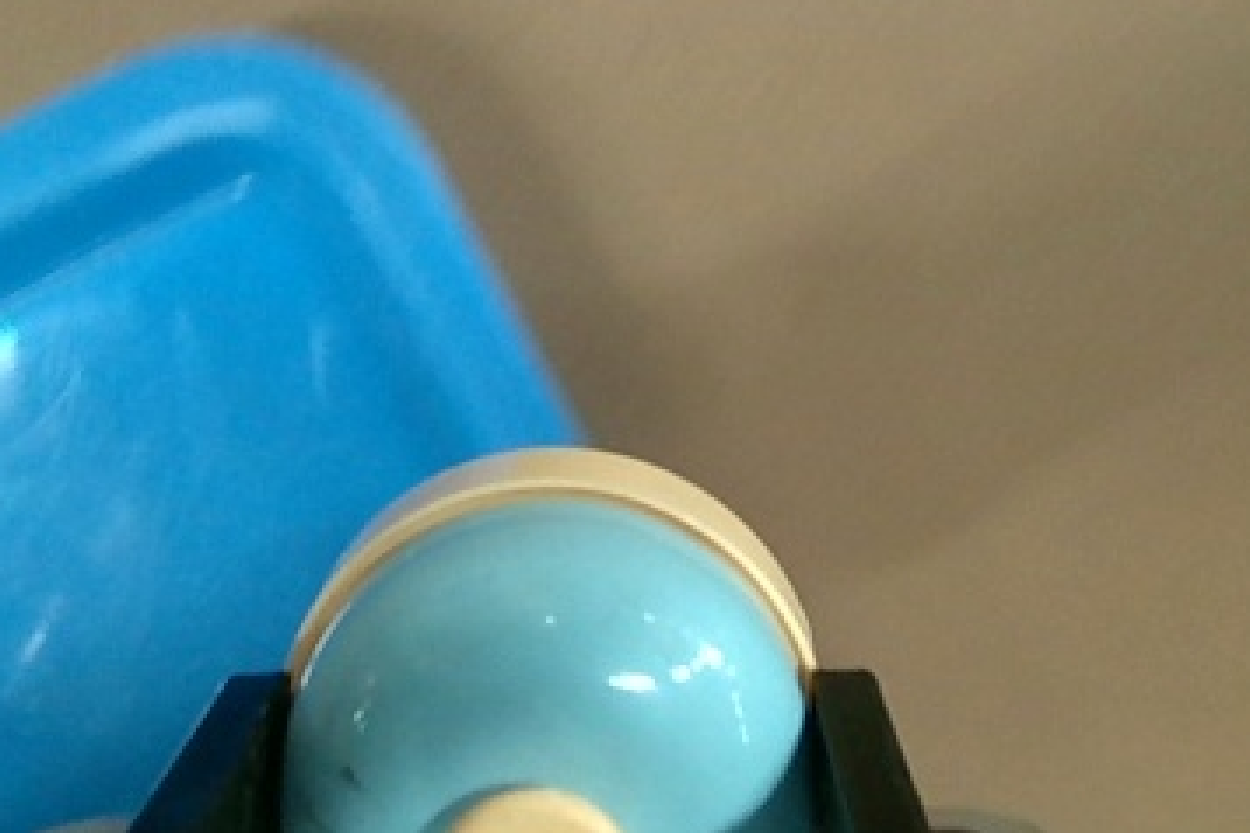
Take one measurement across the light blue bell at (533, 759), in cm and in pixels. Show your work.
Actual span ≈ 5.1 cm
Edges: (285, 759), (803, 759)
Span in the image = 803 - 285 = 518 px
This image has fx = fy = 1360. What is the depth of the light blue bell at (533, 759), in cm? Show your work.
Depth = focal length * actual span / span in the image = 1360 * 5.1 / 518 = 13.4 cm
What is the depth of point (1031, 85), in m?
0.251
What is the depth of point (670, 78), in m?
0.248
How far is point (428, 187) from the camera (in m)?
0.215
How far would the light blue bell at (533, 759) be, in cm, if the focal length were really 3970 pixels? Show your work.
Depth = focal length * actual span / span in the image = 3970 * 5.1 / 518 = 39.1 cm
